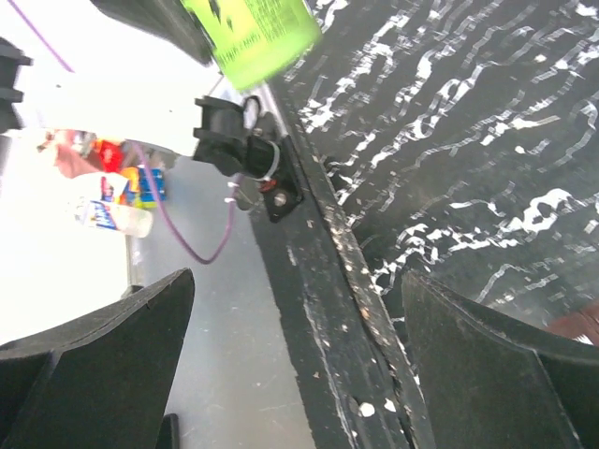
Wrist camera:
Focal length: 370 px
So how far away from us is the bottle located at (253, 32) in this picture? Round it.
Answer:
~6 inches
How far away from the viewer does the spot at (334, 145) sit? Round it.
Answer:
~20 inches
Which would the camera see as farther away: the spot at (434, 181) or the spot at (187, 32)?
Answer:
the spot at (434, 181)
The spot at (94, 271) is how far from the camera? Round it.
Answer:
~44 inches
